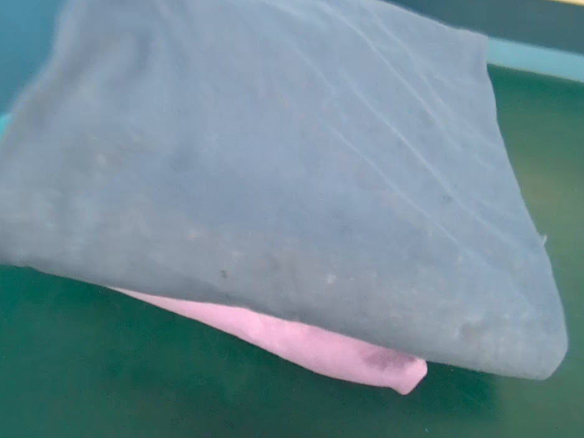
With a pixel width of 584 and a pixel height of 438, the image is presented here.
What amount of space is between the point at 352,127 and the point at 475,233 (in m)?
0.065

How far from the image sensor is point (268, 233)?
0.145 meters

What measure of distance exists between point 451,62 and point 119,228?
0.640 feet

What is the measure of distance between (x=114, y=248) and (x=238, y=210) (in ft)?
0.141

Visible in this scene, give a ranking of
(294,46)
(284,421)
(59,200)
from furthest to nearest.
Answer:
(294,46) > (284,421) > (59,200)

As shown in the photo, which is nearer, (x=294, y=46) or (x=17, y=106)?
(x=17, y=106)

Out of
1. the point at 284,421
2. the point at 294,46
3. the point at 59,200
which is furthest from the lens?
the point at 294,46

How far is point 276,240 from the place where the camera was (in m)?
0.145

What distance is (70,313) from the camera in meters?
0.191

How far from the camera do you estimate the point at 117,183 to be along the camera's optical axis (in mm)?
143

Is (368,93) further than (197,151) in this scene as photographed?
Yes

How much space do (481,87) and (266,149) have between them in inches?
5.56

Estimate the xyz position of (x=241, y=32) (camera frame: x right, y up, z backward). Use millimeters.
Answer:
(-22, 77, -188)

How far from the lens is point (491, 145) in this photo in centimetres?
20.9

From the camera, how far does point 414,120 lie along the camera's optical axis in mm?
199

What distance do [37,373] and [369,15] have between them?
231mm

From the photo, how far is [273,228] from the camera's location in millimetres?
146

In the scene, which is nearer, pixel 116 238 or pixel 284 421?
pixel 116 238

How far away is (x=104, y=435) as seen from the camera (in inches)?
6.34

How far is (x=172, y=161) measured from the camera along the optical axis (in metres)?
0.151

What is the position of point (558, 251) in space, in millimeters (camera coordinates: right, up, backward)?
(143, -17, -223)

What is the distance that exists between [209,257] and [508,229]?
0.125 meters

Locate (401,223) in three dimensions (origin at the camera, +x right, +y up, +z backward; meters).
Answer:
(0.042, -0.002, -0.158)
